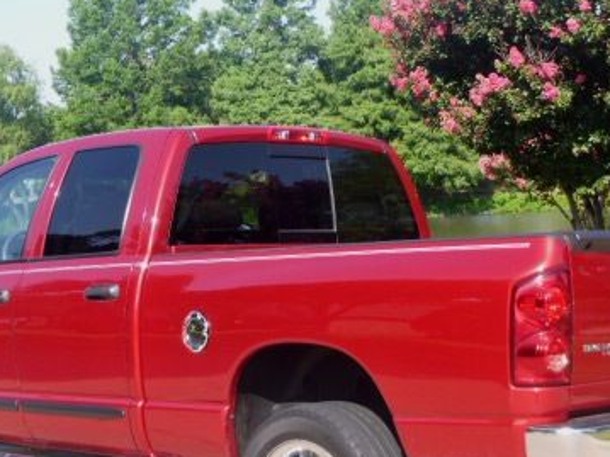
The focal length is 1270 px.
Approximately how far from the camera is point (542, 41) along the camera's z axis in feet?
47.5

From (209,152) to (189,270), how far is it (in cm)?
79

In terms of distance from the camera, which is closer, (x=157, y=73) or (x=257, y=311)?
(x=257, y=311)

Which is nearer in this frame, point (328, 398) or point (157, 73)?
point (328, 398)

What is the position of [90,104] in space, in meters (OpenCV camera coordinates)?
(-10.93, -6.33, 64.87)

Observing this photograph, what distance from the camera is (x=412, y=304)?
4545 mm

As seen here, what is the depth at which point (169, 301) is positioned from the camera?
545cm

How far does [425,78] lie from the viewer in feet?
50.4

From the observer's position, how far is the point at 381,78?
53999 millimetres

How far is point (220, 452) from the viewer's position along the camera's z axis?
17.5ft

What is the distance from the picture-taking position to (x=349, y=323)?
4743 millimetres

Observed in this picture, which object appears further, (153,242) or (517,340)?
(153,242)

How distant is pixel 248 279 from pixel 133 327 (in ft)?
2.42

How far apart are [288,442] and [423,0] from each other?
10.8 m

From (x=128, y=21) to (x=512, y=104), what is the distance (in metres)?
54.2

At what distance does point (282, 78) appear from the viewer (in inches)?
2438

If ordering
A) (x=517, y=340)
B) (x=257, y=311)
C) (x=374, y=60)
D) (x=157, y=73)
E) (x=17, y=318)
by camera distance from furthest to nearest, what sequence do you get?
(x=157, y=73), (x=374, y=60), (x=17, y=318), (x=257, y=311), (x=517, y=340)

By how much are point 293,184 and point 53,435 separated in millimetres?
1677

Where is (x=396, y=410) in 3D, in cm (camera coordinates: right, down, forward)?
(34, 67, 466)

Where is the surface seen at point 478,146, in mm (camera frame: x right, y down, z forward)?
(2089, -983, 15281)

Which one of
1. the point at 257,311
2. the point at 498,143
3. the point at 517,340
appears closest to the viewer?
the point at 517,340

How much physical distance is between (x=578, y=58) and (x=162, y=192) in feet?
31.2

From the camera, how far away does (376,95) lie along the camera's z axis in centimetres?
5457
